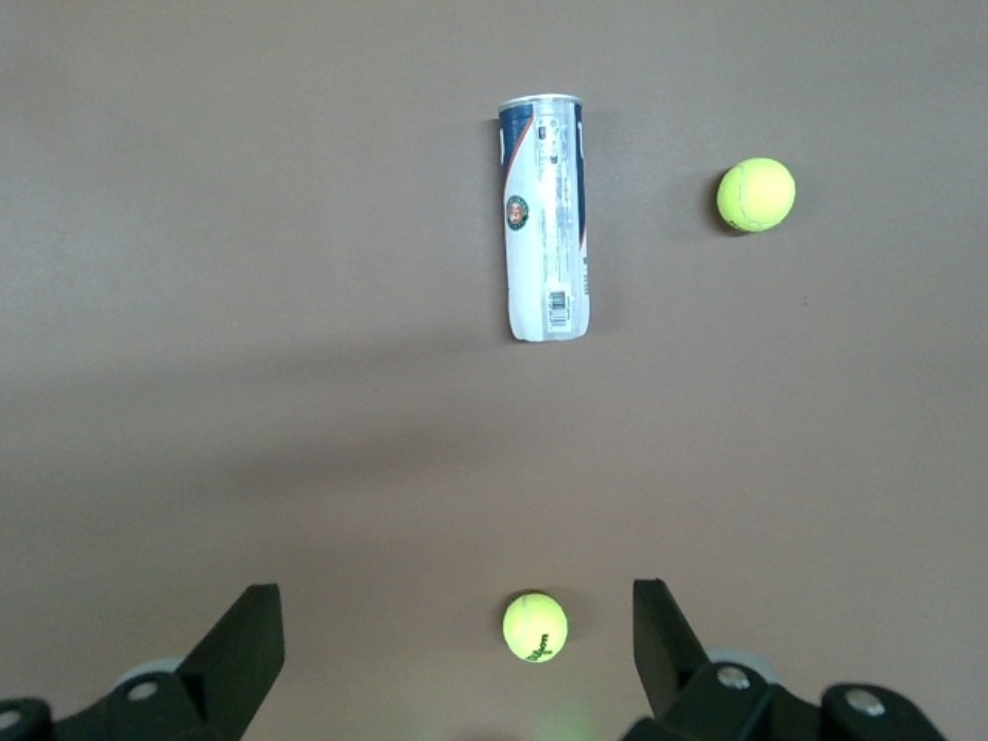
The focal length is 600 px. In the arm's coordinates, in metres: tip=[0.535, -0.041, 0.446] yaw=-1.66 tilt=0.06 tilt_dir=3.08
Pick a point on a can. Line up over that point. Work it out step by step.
Can: at (541, 124)
Spot straight below the gripper: (481, 352)
Gap right in the image ~ 0.054 m
Gap up in the image ~ 0.204 m
Image right, in the arm's axes = (cos(yaw), sin(yaw)) = (cos(-1.66), sin(-1.66)) = (-0.089, -0.996)
Image up, in the arm's axes = (-sin(yaw), cos(yaw)) = (0.996, -0.089)
Move = gap right * image right + gap up * image up = 0.054 * (-0.089, -0.996) + 0.204 * (0.996, -0.089) = (0.198, -0.072) m
Target = tip + move = (0.535, -0.041) + (0.198, -0.072) = (0.733, -0.113) m
Length of the move = sqrt(0.198**2 + (-0.072)**2) = 0.211 m
Lined up to begin with (within 0.02 m)? 0.211 >= 0.02, so no
